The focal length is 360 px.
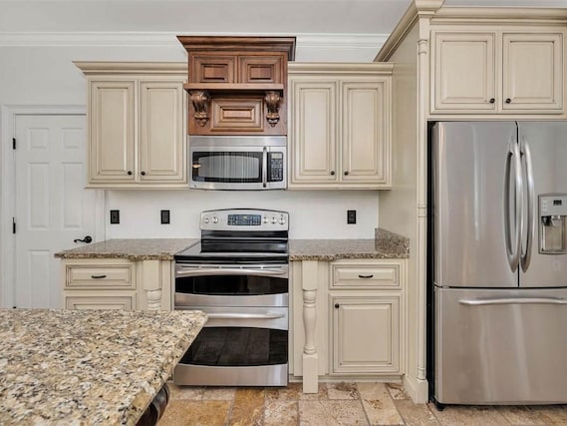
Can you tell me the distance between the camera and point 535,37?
206cm

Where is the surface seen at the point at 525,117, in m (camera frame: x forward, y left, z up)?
(2.08, -1.43, 0.56)

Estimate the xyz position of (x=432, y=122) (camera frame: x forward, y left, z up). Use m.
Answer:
(2.07, -0.87, 0.53)

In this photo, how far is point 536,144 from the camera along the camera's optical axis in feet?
6.38

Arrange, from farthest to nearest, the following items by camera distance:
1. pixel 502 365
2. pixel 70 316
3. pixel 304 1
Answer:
pixel 304 1
pixel 502 365
pixel 70 316

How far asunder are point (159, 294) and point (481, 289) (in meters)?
1.92

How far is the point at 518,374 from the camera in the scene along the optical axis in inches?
78.3

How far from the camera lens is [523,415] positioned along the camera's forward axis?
1996 millimetres

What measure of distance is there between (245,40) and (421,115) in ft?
4.37

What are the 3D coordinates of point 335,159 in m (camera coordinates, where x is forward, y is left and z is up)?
(2.57, -0.37, 0.39)

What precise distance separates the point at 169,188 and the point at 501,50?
2.32 m

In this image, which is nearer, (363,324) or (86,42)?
(363,324)

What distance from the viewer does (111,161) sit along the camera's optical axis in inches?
104

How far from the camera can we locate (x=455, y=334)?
201cm

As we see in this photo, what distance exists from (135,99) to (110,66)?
27 cm

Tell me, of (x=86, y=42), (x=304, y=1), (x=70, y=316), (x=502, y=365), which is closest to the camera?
(x=70, y=316)

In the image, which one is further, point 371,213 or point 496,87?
point 371,213

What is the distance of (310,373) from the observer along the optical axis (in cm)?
227

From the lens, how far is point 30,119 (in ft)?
10.1

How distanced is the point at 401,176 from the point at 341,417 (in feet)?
4.95

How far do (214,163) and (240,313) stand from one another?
3.55 ft

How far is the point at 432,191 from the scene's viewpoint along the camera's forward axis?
2.06 metres

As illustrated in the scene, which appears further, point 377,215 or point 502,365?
point 377,215
